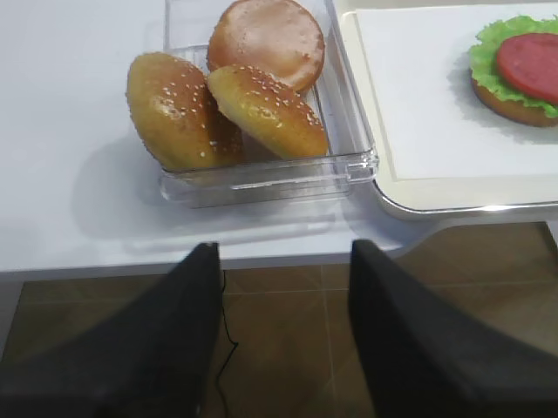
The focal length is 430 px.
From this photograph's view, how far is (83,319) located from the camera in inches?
42.11

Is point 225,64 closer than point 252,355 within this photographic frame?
Yes

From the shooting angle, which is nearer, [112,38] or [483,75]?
[483,75]

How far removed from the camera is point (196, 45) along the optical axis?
390 mm

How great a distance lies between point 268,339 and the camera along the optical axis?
40.62 inches

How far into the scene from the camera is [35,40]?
394mm

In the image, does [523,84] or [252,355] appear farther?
[252,355]

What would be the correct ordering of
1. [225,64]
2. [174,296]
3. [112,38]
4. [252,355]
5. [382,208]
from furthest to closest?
[252,355], [112,38], [225,64], [382,208], [174,296]

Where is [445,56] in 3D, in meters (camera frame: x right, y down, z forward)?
(0.145, -0.117, 0.377)

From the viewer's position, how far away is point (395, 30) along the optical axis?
0.395m

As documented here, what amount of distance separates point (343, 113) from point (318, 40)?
0.063 m

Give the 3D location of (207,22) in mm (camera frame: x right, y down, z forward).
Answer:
(-69, -159, 408)

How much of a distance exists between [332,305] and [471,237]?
1.404 feet

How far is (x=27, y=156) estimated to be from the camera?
324 mm

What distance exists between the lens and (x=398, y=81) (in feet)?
1.178

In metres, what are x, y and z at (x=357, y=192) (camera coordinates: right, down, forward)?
(0.054, 0.002, 0.298)

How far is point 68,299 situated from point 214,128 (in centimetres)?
102.9

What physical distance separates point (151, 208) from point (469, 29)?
1.068ft

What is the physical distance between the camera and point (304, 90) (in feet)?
1.071

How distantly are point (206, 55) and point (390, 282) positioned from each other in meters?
0.333

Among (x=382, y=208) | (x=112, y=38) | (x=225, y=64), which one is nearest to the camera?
(x=382, y=208)

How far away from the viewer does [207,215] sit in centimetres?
29.3

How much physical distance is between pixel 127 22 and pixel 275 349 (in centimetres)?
82.7
